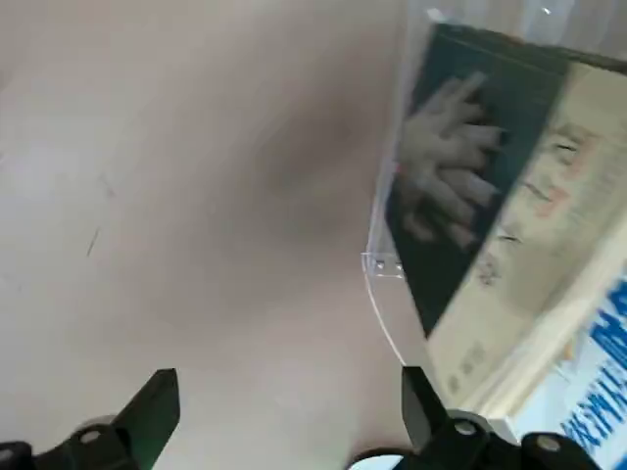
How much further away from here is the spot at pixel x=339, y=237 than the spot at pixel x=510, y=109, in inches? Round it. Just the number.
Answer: 8
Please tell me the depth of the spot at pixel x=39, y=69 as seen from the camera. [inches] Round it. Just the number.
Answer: 12
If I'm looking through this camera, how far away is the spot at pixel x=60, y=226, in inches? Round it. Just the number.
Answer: 16
